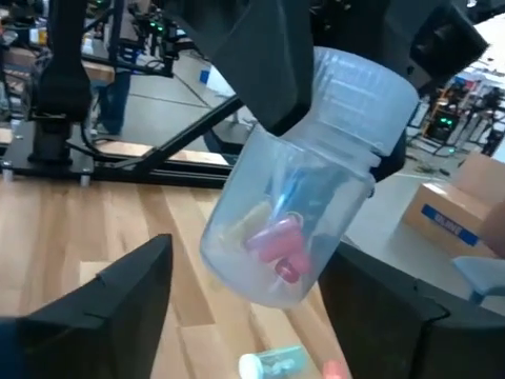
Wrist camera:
Input: If depth is the z coordinate along the optical axis, pointing away from the lens, is the depth of the white cap at pixel [250, 361] lower than that of the bottle at pixel [299, 184]?
Output: no
Input: Under the rule 'ignore the white cap at pixel [250, 361] unless it is the farther of it and the bottle at pixel [299, 184] from the lens', is the white cap at pixel [250, 361] ignored?
Output: no
Input: If the gripper ignored the item closer to the image's top edge, which of the bottle at pixel [299, 184] or the white cap at pixel [250, 361] would it pick?
Output: the white cap
